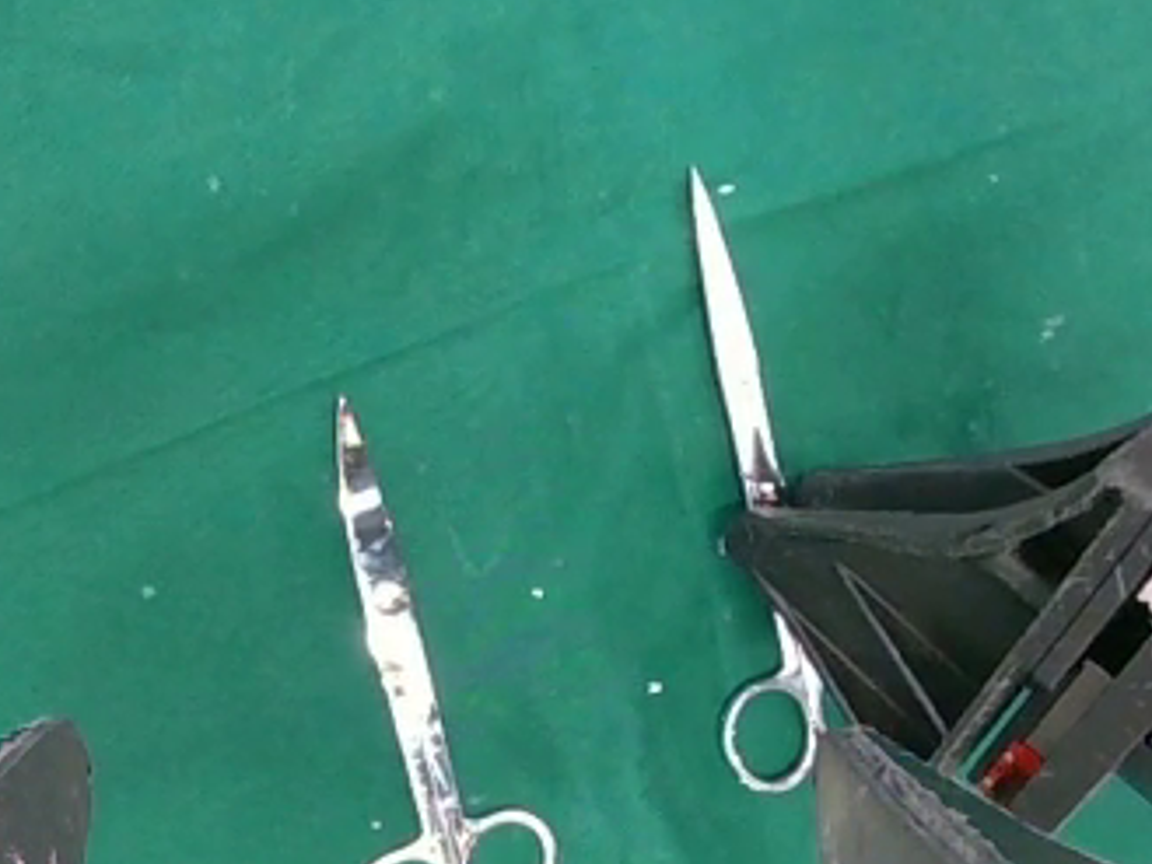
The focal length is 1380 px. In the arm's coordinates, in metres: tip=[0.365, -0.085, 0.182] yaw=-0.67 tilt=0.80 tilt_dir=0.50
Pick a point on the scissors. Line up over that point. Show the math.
Scissors: at (449, 841)
Spot straight below the gripper: (209, 555)
Offset right in the image ≈ 0.057 m
Offset up in the image ≈ -0.074 m
Image right, in the arm's axes = (cos(yaw), sin(yaw)) = (cos(-0.67), sin(-0.67)) = (0.784, -0.621)
Image up, in the arm's axes = (-sin(yaw), cos(yaw)) = (0.621, 0.784)
Move = offset right * image right + offset up * image up = 0.057 * (0.784, -0.621) + (-0.074) * (0.621, 0.784) = (-0.001, -0.093) m
Target = tip + move = (0.365, -0.085) + (-0.001, -0.093) = (0.364, -0.178) m
Distance to move = sqrt((-0.001)^2 + (-0.093)^2) = 0.093 m
Already lined up (within 0.02 m)? 0.093 >= 0.02, so no
